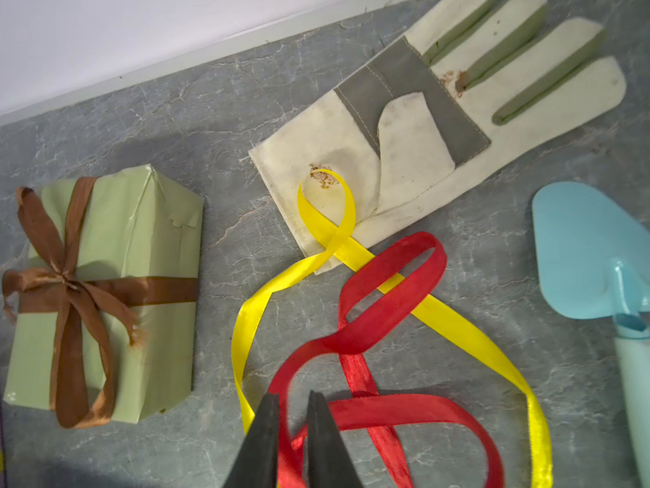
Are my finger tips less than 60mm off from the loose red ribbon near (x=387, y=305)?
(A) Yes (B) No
(B)
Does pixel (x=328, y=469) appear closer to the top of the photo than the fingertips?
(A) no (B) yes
(A)
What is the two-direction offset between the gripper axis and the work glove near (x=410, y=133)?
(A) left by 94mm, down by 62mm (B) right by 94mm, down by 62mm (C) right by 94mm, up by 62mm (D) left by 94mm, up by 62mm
(C)
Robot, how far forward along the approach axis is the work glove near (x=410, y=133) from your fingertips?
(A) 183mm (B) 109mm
(A)
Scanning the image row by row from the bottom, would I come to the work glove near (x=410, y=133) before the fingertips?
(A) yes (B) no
(B)
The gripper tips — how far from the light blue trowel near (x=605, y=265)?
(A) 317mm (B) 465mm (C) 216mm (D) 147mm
(C)
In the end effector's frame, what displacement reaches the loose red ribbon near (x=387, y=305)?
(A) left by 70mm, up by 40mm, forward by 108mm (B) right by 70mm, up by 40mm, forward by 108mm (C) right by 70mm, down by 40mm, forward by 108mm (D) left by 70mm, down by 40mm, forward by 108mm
(C)
